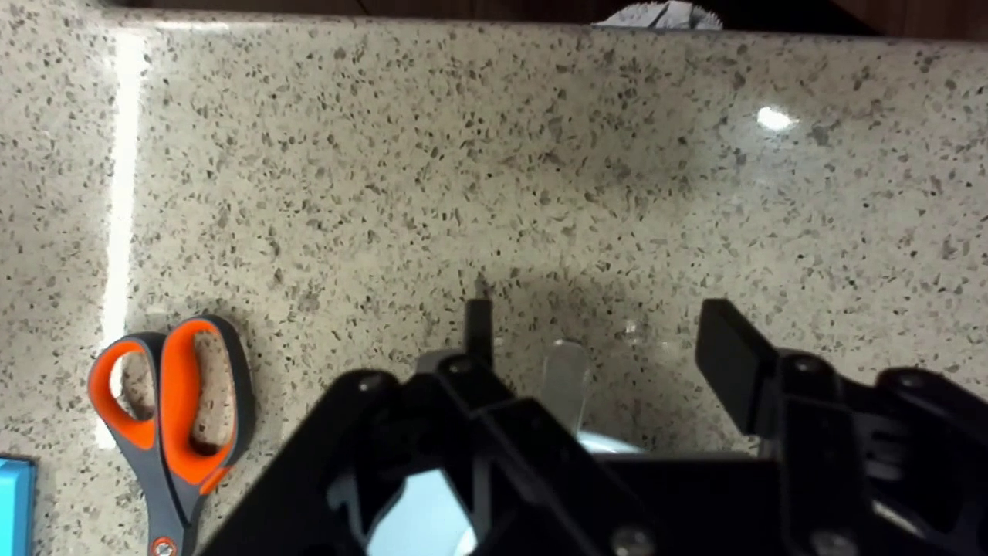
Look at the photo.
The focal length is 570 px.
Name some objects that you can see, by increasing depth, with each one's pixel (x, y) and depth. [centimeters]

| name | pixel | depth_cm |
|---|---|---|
| orange and gray scissors | [175, 479] | 25.8 |
| white bowl | [428, 519] | 25.8 |
| blue box | [17, 477] | 26.9 |

